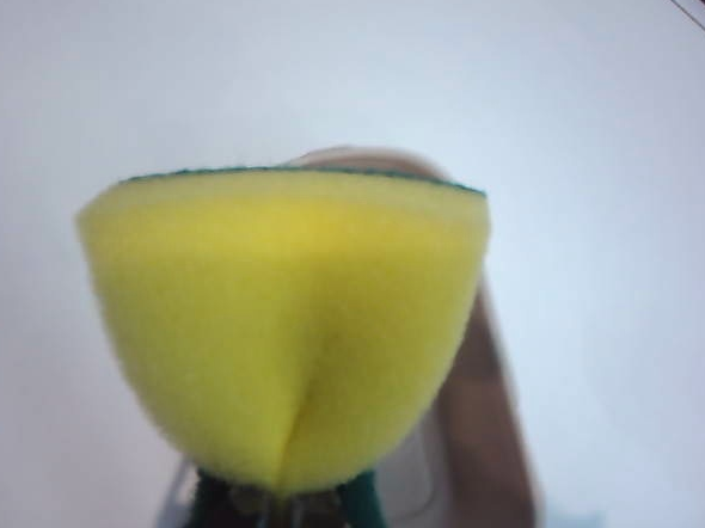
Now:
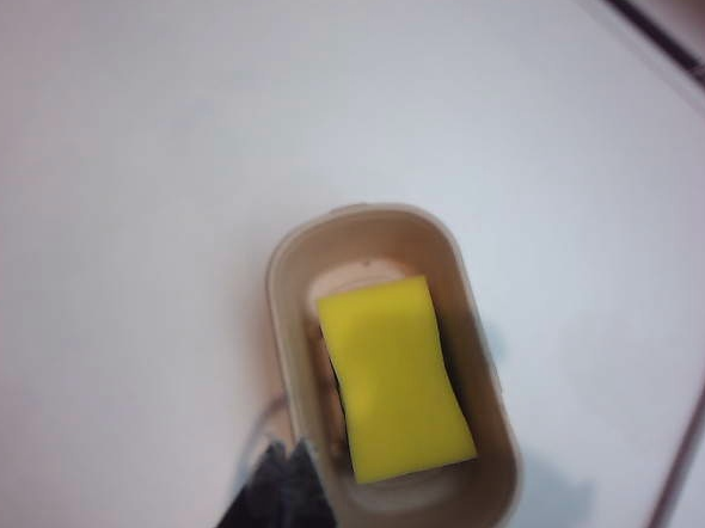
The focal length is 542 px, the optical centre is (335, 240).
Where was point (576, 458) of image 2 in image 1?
[600, 486]
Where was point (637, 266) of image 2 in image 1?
[683, 247]
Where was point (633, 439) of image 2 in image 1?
[673, 464]
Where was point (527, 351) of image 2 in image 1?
[543, 346]
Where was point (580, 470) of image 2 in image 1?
[604, 502]
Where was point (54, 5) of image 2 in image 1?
out of view
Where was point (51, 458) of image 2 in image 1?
out of view
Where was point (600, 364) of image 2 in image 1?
[634, 368]
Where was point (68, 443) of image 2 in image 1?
out of view
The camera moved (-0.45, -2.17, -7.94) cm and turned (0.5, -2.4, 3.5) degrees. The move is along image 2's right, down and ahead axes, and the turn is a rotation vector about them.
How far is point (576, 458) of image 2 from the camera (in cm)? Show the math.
Same point in image 1: (600, 486)
Lens distortion: small
With the camera's turn undone = (600, 486) rotated by (-0.5, 2.4, -3.5) degrees = (645, 480)
Shift in x = 645 - 576 = 69 px
Pixels from centre = 645 - 335 = 310 px
Depth = (focal length * move right - pixels from centre * move ahead) / shift = (542 * (-0.45) - 310 * (-7.94)) / 69 = (-243.9 - (-2461.4)) / 69 = 2217.5 / 69 = 32.1 cm
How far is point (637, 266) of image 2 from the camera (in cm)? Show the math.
Same point in image 1: (683, 247)
Lens distortion: small
With the camera's turn undone = (683, 247) rotated by (-0.5, 2.4, -3.5) degrees = (716, 229)
Shift in x = 716 - 637 = 79 px
Pixels from centre = 716 - 335 = 381 px
Depth = (focal length * move right - pixels from centre * move ahead) / shift = (542 * (-0.45) - 381 * (-7.94)) / 79 = (-243.9 - (-3025.14)) / 79 = 2781.24 / 79 = 35.2 cm
